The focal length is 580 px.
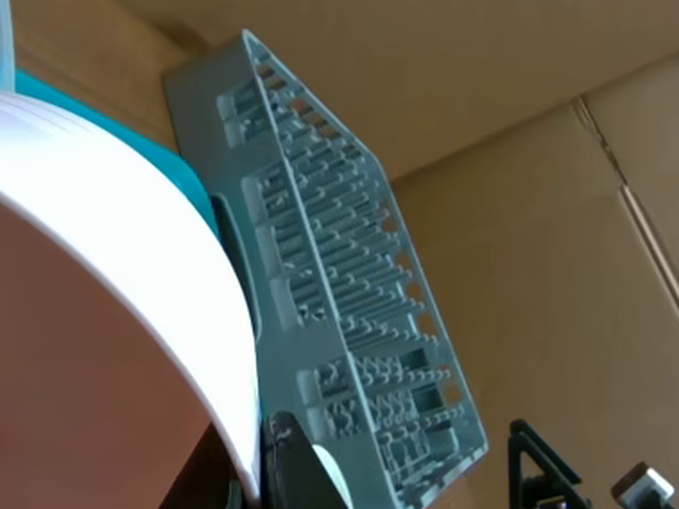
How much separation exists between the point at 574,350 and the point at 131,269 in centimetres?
115.1

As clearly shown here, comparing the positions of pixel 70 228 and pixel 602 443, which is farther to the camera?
pixel 602 443

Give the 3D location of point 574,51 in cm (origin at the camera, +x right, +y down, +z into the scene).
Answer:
(38.0, -33.4, 99.9)

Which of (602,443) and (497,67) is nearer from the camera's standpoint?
(497,67)

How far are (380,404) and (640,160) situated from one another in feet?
2.341

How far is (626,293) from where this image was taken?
1.105 m

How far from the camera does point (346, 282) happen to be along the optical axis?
2.286ft

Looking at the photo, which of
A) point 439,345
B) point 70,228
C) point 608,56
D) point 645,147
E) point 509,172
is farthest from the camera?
point 509,172

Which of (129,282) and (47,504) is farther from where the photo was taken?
(47,504)

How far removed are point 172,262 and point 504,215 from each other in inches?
46.11

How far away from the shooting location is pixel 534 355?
1145 mm

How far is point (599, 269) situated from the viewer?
3.694ft

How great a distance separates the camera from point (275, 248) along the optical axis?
53.0 centimetres

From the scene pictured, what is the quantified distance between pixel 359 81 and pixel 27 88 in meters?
0.579

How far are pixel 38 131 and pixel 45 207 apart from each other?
0.93 inches

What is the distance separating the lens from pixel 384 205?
101.4 cm

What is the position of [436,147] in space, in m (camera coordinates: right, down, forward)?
(0.184, -0.209, 1.168)

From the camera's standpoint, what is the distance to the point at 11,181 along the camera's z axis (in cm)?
6.7

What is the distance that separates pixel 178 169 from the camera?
0.526 meters

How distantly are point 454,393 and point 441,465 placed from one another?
0.519ft

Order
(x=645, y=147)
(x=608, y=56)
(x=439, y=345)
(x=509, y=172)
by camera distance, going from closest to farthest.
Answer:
(x=439, y=345) → (x=608, y=56) → (x=645, y=147) → (x=509, y=172)

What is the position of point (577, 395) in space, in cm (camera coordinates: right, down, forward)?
(41.6, 24.8, 110.9)

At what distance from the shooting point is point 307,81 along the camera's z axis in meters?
0.830
